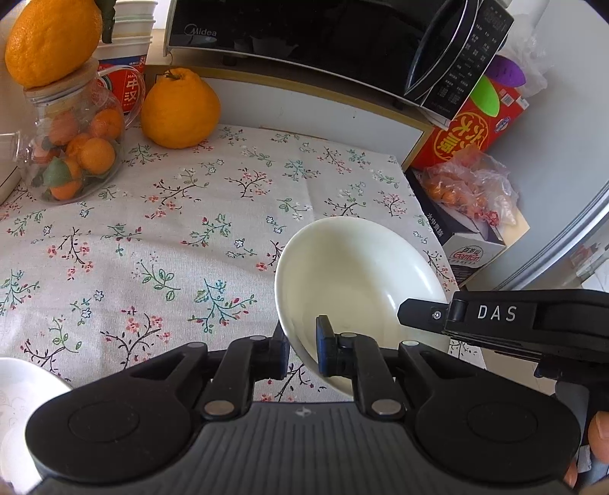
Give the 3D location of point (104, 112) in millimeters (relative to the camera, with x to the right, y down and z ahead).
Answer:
(-195, -144, 201)

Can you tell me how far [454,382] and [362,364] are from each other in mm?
29

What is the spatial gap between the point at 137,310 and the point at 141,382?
0.151m

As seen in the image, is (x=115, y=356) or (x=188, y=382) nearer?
(x=188, y=382)

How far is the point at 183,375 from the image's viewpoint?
2.78 inches

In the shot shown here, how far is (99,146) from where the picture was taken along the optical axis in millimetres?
209

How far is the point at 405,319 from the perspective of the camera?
16.5 cm

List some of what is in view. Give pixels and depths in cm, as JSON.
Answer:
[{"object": "table", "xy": [198, 243], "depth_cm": 24.1}, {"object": "white bowl", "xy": [357, 281], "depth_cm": 18.2}]

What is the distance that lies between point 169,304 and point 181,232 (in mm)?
73

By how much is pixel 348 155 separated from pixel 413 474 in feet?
1.414

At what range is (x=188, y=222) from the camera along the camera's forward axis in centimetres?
25.2

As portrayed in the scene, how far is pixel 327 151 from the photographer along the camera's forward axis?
40.4cm

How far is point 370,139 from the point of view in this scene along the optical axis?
1.485 feet

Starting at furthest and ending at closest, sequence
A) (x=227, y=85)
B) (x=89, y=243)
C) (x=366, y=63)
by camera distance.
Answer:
(x=227, y=85) → (x=366, y=63) → (x=89, y=243)

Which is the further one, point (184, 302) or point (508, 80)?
point (508, 80)

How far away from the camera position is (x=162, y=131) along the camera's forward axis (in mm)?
265

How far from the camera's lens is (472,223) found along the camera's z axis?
0.596m

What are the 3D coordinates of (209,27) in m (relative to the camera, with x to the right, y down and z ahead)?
(-0.105, -0.261, 0.228)
